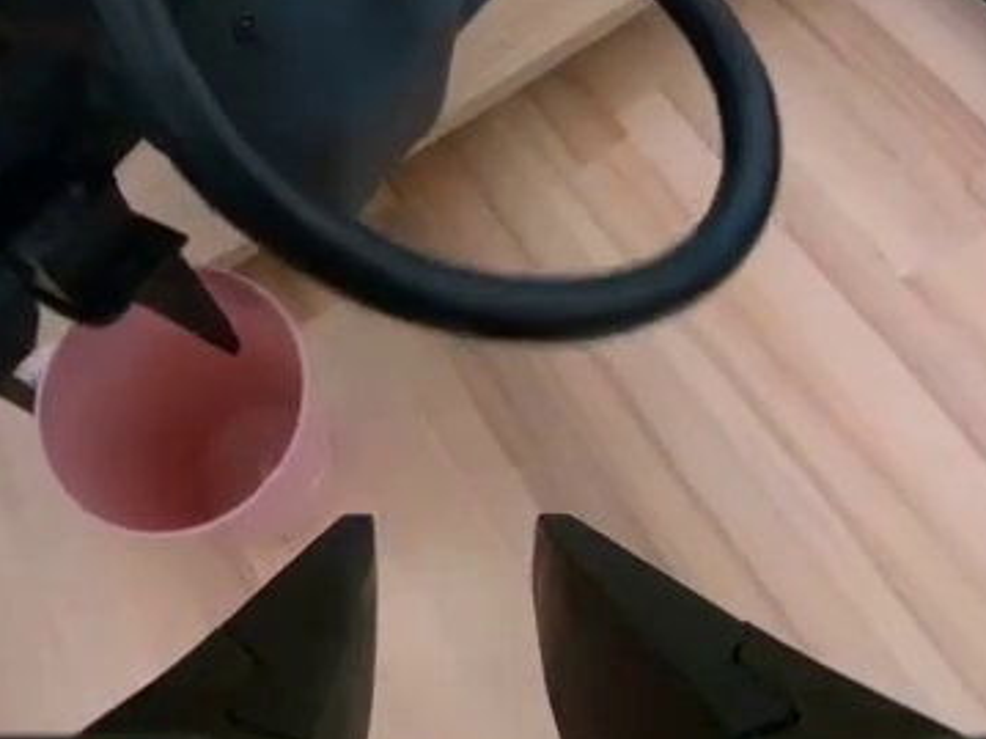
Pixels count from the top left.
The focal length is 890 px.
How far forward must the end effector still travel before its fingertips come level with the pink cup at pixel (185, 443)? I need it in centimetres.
Looks like 21.2 centimetres.
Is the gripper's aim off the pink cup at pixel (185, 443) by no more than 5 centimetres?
No
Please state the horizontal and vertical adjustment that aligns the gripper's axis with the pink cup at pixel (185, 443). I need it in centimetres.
Go 8.6 centimetres to the left and 7.8 centimetres down.
